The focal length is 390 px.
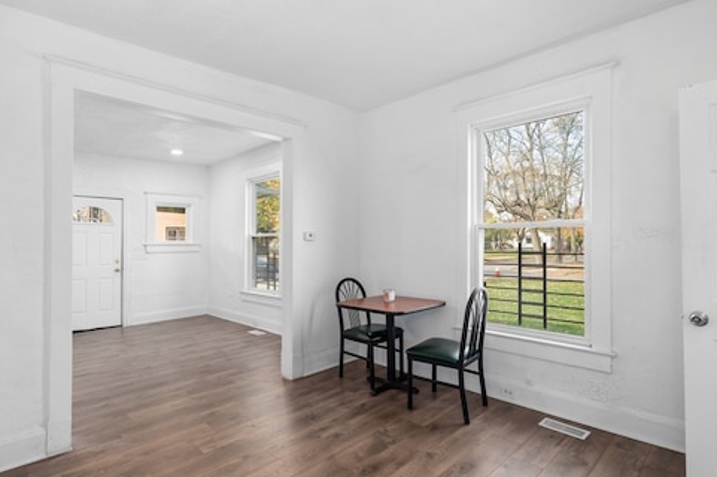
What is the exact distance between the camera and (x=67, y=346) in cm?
254

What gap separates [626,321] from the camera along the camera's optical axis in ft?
8.75

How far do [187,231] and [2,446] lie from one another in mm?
5315

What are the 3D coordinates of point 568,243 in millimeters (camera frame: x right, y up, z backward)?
(1653, -54, -3084)

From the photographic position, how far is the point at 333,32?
2.87m

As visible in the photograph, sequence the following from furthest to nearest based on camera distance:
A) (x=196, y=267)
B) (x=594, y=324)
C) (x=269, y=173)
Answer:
(x=196, y=267)
(x=269, y=173)
(x=594, y=324)

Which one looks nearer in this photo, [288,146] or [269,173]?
[288,146]

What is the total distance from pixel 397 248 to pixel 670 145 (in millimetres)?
2327

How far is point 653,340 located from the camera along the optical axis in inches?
100

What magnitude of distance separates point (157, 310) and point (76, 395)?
358 centimetres

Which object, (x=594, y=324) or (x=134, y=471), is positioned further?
(x=594, y=324)

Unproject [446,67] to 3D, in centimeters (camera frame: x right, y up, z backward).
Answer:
(75, 144, -345)

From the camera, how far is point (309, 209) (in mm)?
4068

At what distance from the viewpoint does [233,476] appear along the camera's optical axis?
214 cm

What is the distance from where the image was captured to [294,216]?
394 cm

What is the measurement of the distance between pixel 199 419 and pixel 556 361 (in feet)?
9.13

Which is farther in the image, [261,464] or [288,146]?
[288,146]

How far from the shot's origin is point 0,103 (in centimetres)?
240

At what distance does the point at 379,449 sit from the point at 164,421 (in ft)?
5.45

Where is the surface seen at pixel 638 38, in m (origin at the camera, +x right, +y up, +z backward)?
(1.87, 1.32, -2.73)

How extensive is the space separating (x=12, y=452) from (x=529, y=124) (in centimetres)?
433

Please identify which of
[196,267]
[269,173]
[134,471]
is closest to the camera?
[134,471]

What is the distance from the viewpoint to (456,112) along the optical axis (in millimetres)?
3664
